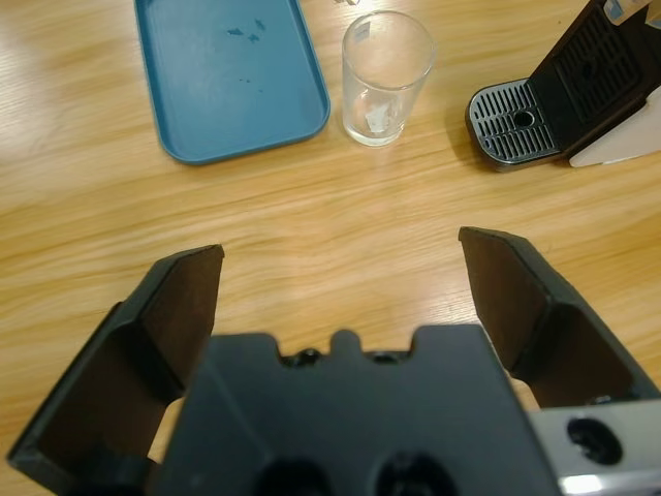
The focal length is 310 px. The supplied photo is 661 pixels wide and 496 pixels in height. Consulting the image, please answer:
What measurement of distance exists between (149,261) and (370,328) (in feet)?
0.70

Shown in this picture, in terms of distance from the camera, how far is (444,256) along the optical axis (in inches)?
11.63

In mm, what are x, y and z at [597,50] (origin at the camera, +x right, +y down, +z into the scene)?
(199, -167, 226)

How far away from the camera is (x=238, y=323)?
279 millimetres

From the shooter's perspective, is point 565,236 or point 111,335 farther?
point 565,236

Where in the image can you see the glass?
(385, 78)

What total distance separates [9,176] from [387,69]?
383 mm

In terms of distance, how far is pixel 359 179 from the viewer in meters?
0.31

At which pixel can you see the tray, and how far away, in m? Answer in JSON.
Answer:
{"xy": [232, 78], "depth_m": 0.317}

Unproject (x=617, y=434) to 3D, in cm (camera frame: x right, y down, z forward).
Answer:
(4.3, 2.5, 4.5)

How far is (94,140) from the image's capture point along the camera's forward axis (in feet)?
1.00

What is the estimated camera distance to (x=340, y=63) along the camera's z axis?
327 millimetres

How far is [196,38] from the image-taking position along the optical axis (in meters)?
0.32

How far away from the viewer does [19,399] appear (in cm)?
26.1

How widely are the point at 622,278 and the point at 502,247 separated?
310 millimetres

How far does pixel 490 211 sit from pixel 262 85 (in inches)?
10.42

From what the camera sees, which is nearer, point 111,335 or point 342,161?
point 111,335

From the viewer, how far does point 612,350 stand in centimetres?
6.1

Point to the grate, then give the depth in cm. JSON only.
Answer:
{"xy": [510, 124], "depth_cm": 29.4}
